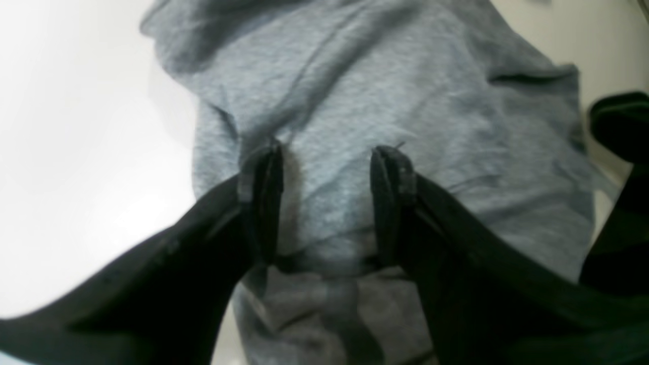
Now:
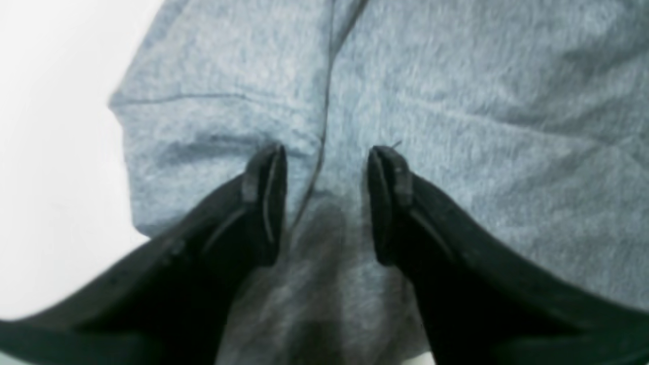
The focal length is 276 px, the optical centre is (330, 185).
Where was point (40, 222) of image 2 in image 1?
out of view
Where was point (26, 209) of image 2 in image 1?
out of view
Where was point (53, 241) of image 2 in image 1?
out of view
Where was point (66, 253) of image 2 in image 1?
out of view
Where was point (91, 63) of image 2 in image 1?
out of view
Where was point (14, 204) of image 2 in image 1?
out of view
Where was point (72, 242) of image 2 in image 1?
out of view
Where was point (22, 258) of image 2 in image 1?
out of view
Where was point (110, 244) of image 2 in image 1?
out of view
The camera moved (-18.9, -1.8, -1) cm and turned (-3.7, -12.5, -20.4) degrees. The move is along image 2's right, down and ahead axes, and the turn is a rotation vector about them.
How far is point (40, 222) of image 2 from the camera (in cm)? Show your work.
In image 1: out of view, so can't triangulate
Depth by eye ≈ 13.6 cm
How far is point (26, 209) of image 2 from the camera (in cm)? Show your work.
In image 1: out of view, so can't triangulate
Depth by eye ≈ 13.6 cm
